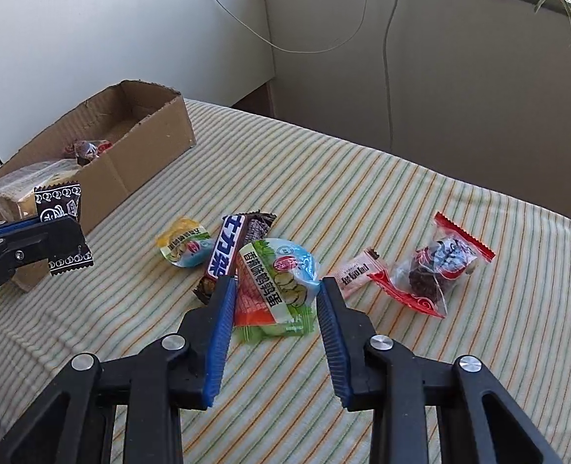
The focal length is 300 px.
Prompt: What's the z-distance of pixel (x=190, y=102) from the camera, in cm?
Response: Somewhere near 38.6 cm.

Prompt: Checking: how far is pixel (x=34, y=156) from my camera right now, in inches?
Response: 11.3 in from the camera.

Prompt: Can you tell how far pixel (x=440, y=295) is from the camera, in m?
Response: The depth is 0.163 m.

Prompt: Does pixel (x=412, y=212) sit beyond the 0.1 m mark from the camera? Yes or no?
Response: yes

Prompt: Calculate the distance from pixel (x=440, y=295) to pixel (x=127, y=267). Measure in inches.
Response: It comes to 9.1 in.

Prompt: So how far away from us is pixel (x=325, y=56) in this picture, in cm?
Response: Depth: 57.2 cm.

